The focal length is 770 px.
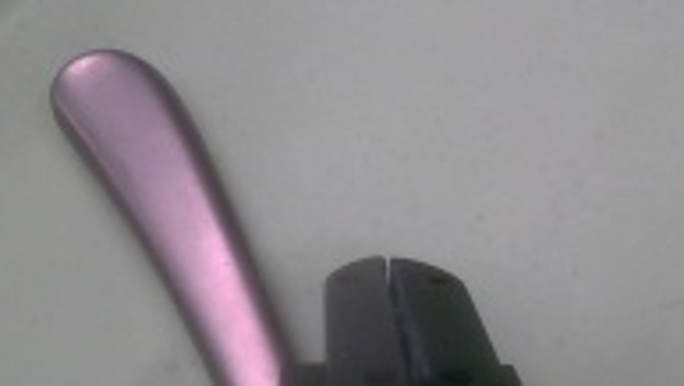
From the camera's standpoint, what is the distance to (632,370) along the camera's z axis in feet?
0.38

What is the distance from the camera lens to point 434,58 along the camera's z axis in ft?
0.45

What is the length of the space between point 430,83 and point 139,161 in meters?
0.05

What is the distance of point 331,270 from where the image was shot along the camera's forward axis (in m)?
0.12

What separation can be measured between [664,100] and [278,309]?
75 millimetres

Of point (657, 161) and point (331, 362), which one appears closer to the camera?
point (331, 362)

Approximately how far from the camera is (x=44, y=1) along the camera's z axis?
0.14 metres

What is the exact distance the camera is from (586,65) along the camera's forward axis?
0.14m

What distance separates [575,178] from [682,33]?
36 millimetres

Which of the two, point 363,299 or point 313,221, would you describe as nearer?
point 363,299

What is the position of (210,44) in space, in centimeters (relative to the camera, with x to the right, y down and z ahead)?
(-2.3, -2.5, 13.6)

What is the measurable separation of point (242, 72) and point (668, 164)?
0.07m

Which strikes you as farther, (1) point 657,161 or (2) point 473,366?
(1) point 657,161

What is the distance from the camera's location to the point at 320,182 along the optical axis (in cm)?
12.6

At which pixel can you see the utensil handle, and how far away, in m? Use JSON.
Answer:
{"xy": [171, 217], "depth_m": 0.120}

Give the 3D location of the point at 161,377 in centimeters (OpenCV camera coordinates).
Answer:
(-2.7, 2.7, 11.2)

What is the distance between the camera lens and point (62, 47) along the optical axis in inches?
5.29

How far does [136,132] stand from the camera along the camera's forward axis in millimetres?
127
